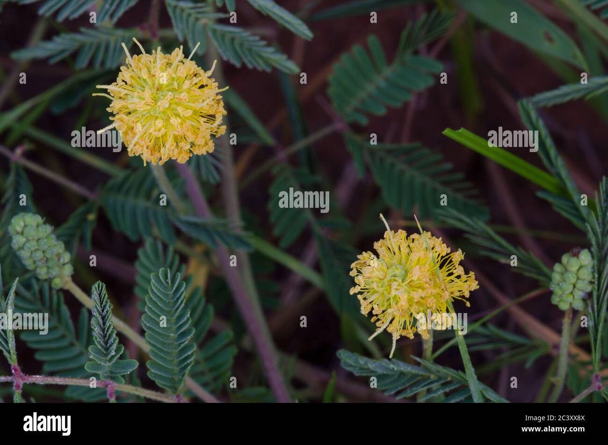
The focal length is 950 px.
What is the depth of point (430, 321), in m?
0.164
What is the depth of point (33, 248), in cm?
17.1
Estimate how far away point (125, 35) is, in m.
0.198
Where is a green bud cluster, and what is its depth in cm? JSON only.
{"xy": [39, 249], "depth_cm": 17.2}
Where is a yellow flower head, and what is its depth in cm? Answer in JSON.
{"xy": [408, 281], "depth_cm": 16.2}
